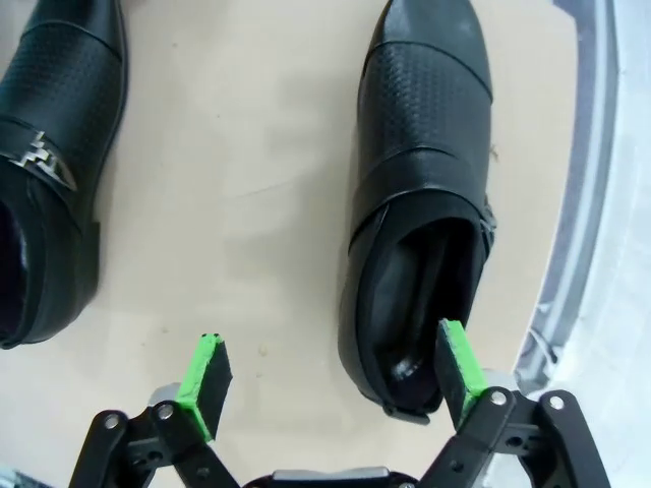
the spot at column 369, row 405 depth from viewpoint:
296 millimetres
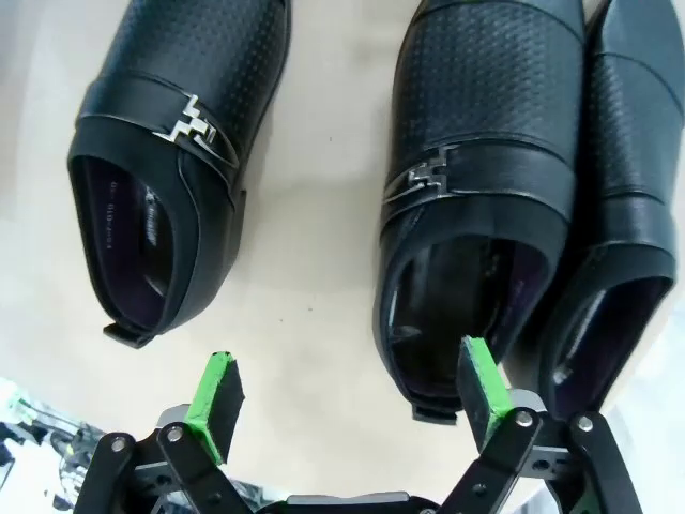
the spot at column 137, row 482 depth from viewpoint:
79 millimetres
